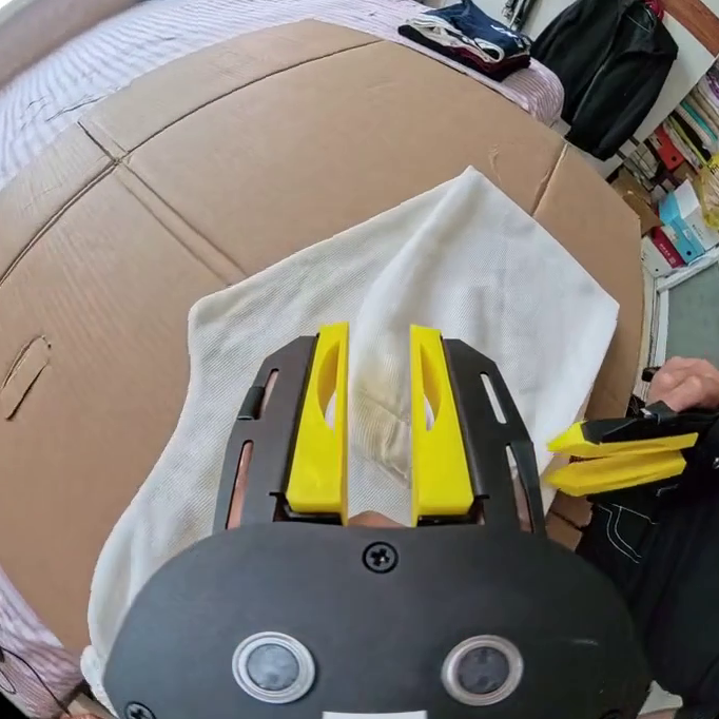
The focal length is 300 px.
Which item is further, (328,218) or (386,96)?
(386,96)

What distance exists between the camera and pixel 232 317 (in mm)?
306

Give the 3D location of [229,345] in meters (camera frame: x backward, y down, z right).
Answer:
(-0.299, -0.013, -0.138)

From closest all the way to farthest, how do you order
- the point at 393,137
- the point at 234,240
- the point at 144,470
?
the point at 144,470
the point at 234,240
the point at 393,137

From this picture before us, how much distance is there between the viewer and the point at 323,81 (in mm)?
482

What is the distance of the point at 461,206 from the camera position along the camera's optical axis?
38.3 cm

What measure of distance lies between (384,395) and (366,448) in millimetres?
53

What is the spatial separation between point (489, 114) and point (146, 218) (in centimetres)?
79.9

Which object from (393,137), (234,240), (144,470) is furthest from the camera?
(393,137)

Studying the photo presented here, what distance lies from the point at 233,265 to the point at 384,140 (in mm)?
358

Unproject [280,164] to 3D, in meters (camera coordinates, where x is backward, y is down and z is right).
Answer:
(-0.396, -0.303, -0.128)

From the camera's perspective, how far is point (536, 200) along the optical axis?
47.0 cm

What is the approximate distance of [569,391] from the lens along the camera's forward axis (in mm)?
343

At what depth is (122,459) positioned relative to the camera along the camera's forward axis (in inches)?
10.65

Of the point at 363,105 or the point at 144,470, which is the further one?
the point at 363,105

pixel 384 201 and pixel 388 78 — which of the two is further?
pixel 388 78

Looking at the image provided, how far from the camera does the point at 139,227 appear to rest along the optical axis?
336 mm

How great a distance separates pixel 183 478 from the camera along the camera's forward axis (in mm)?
264

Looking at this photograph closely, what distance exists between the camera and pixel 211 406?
283 millimetres

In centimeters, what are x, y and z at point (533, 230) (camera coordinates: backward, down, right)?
(-40.0, -20.4, 28.4)

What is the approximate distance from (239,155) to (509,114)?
0.718 metres

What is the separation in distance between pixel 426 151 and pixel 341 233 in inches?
11.13

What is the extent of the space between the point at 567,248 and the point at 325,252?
1.496 feet
